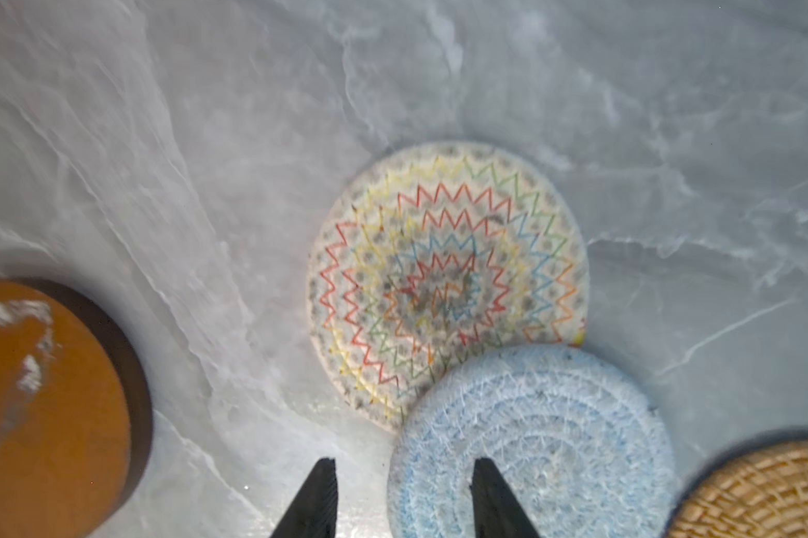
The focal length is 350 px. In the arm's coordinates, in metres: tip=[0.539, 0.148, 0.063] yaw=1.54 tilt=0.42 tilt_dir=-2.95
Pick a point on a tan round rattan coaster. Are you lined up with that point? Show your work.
Tan round rattan coaster: pixel (801, 523)
Spot straight below the gripper: (416, 414)
Error right in the picture ≈ 0.139 m
Error up in the picture ≈ -0.036 m
Picture right, in the arm's axes = (cos(yaw), sin(yaw)) = (cos(1.54), sin(1.54)) = (0.031, 1.000)
Picture up, in the arm's axes = (-sin(yaw), cos(yaw)) = (-1.000, 0.031)
Move = error right × picture right + error up × picture up = 0.139 × (0.031, 1.000) + (-0.036) × (-1.000, 0.031) = (0.040, 0.138) m
Target = tip + move = (0.539, 0.148) + (0.040, 0.138) = (0.579, 0.286) m
Distance to move = √(0.040² + 0.138²) = 0.144 m
Lined up (within 0.02 m)? 0.144 ≥ 0.02, so no
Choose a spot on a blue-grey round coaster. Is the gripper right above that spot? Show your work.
Blue-grey round coaster: pixel (542, 409)
Spot straight below the gripper: (416, 414)
Error right in the picture ≈ 0.046 m
Error up in the picture ≈ 0.002 m
Picture right, in the arm's axes = (cos(yaw), sin(yaw)) = (cos(1.54), sin(1.54)) = (0.031, 1.000)
Picture up, in the arm's axes = (-sin(yaw), cos(yaw)) = (-1.000, 0.031)
Move = error right × picture right + error up × picture up = 0.046 × (0.031, 1.000) + 0.002 × (-1.000, 0.031) = (-0.001, 0.046) m
Target = tip + move = (0.539, 0.148) + (-0.001, 0.046) = (0.538, 0.194) m
Distance to move = √((-0.001)² + 0.046²) = 0.046 m
Lined up (within 0.02 m)? 0.046 ≥ 0.02, so no
